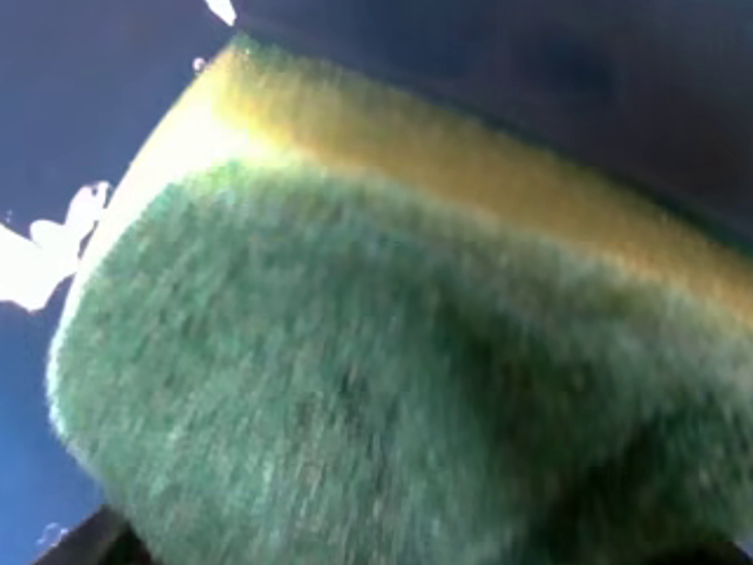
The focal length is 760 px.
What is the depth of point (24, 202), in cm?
8.3
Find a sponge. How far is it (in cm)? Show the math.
Position in the image: (437, 387)
Edge pixels: (82, 262), (719, 538)
Size in the image = √((719 - 82)² + (538 - 262)²) = 694 px
Real size ≈ 5.7 cm
Depth = focal length × real size / size in the image = 760 × 5.7 / 694 = 6.2 cm
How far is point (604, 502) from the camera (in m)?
0.06
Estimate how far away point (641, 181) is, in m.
0.08
